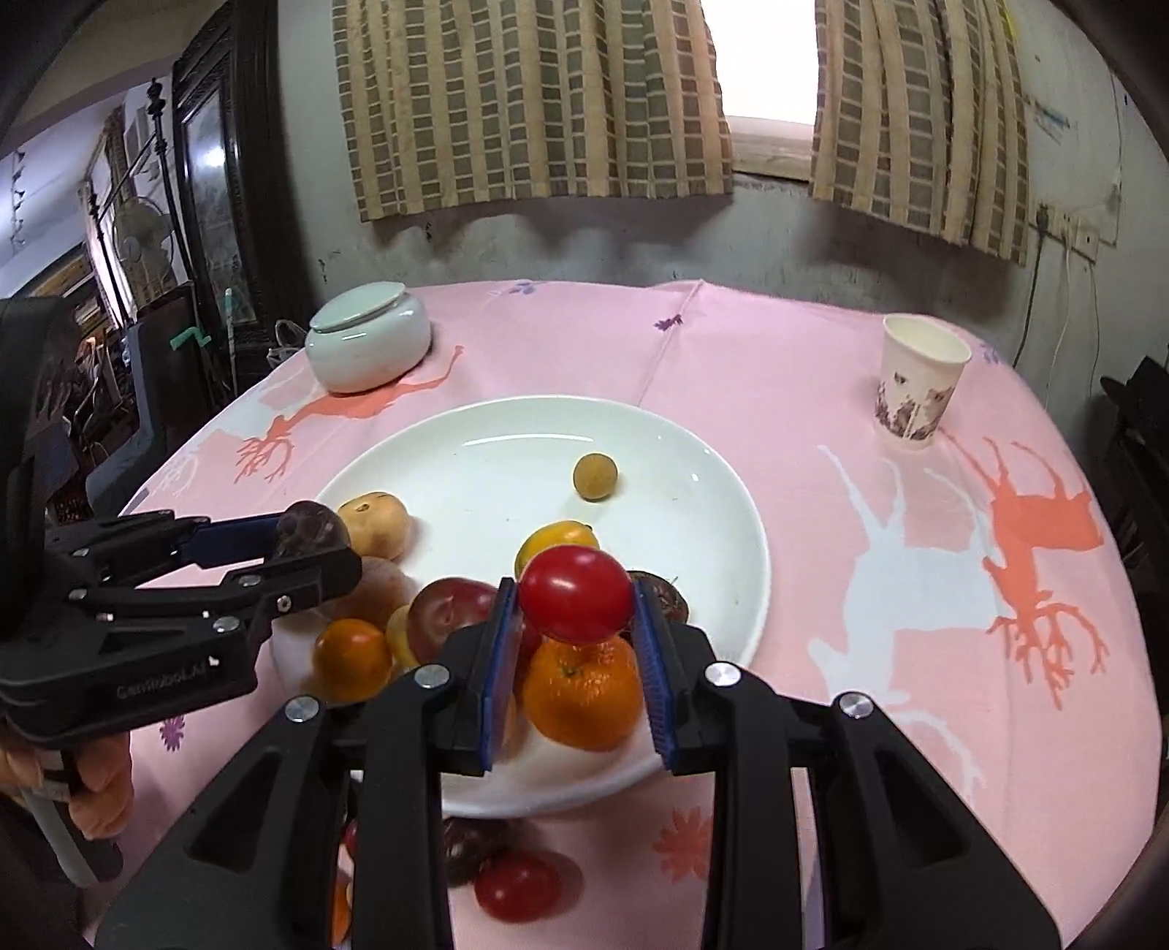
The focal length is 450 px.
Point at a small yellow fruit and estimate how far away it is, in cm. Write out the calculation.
Location: (594, 476)
Opposite edges: (595, 453), (595, 500)
Apparent size = 500 - 453 = 47 px
True size: about 2.7 cm
Depth = focal length * true size / apparent size = 450 * 2.7 / 47 = 25.9 cm
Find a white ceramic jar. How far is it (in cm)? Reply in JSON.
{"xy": [371, 335], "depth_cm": 38.1}
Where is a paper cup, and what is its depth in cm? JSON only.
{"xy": [923, 361], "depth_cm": 22.2}
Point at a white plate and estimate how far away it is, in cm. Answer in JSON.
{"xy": [484, 473], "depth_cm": 29.3}
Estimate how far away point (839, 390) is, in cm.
32.5
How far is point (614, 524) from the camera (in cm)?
25.2
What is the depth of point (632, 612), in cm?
11.0
